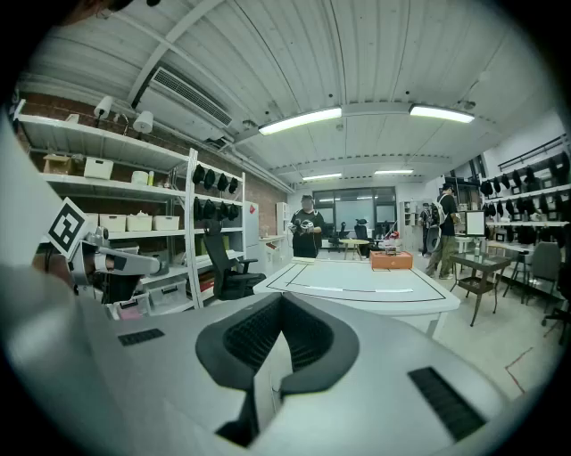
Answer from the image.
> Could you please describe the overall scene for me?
This is an indoor workspace seen through a wide, fisheye-like view, with a black gripper in the foreground. A white table stands in the middle, with shelves of bins and dark items along the sides. A few people are standing farther back in the room under bright ceiling lights.
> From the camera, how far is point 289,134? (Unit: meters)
2.51 m
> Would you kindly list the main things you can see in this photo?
Shelves, storage bins, a white table, an orange box, chairs, people, ceiling lights, a black gripper
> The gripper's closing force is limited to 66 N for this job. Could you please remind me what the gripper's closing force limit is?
66 N
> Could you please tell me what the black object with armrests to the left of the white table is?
It is a black office chair.
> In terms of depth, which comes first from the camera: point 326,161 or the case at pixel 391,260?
the case at pixel 391,260
